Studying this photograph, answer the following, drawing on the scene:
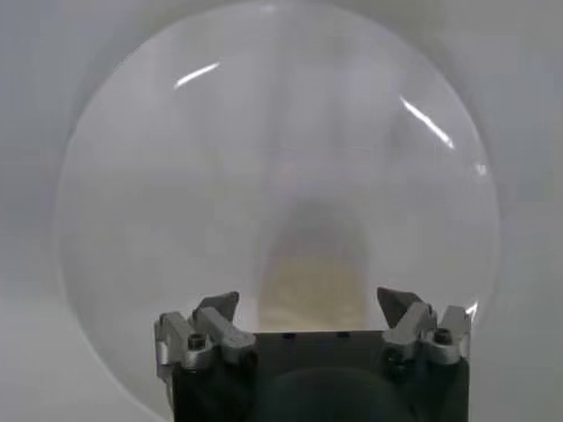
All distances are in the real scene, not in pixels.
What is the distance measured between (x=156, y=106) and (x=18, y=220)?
132 mm

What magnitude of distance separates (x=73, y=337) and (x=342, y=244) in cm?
21.1

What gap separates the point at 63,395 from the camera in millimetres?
280

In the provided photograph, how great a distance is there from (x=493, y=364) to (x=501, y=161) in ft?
0.553

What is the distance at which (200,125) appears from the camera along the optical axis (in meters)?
0.295

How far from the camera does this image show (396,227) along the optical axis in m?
0.300

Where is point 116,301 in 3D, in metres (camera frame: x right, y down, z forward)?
(-0.121, 0.066, 0.284)

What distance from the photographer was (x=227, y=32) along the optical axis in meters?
0.290

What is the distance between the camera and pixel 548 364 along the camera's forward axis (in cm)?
30.1

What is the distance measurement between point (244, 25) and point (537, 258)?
0.995ft

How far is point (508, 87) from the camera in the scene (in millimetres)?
317

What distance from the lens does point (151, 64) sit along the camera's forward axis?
0.933 feet

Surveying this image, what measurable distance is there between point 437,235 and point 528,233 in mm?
83

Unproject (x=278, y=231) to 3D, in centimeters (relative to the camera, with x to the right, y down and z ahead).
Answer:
(-0.2, 1.6, 29.6)

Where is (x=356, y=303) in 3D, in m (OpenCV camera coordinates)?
(0.059, 0.072, 0.294)

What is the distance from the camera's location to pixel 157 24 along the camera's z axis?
30.7 centimetres

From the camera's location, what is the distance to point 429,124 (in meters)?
0.301

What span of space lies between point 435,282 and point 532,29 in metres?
0.239
